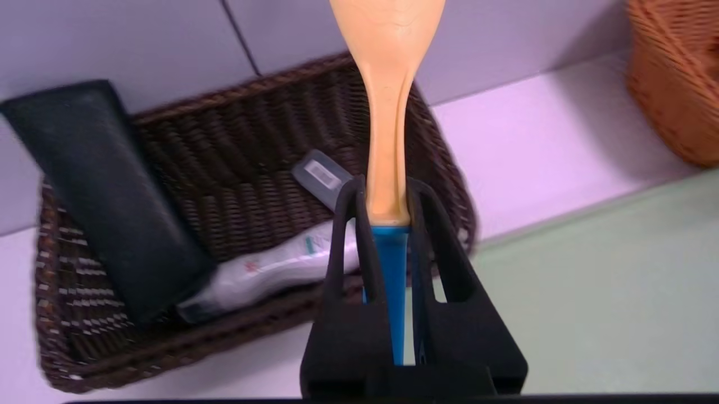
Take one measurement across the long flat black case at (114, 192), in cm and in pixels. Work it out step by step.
Real size ≈ 17.4 cm
Edge pixels: (49, 89), (183, 299)
Size in pixels = sqrt((183 - 49)^2 + (299 - 89)^2) = 249 px
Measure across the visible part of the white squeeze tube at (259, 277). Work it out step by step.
Real size ≈ 3.5 cm
Edge pixels: (250, 254), (267, 295)
Size in pixels = sqrt((267 - 250)^2 + (295 - 254)^2) = 44 px
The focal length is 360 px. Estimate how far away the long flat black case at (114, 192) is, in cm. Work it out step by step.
Distance from the camera = focal length * real size / size in pixels = 360 * 17.4 / 249 = 25.2 cm
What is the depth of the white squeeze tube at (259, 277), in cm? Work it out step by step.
Distance from the camera = focal length * real size / size in pixels = 360 * 3.5 / 44 = 28.6 cm
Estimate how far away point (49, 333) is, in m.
0.23
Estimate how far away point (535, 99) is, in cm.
38.5
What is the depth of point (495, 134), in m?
0.37
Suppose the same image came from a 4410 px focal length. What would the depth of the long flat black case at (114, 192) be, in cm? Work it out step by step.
Distance from the camera = focal length * real size / size in pixels = 4410 * 17.4 / 249 = 308.2 cm
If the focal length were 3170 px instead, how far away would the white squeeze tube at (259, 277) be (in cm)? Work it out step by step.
Distance from the camera = focal length * real size / size in pixels = 3170 * 3.5 / 44 = 252.2 cm
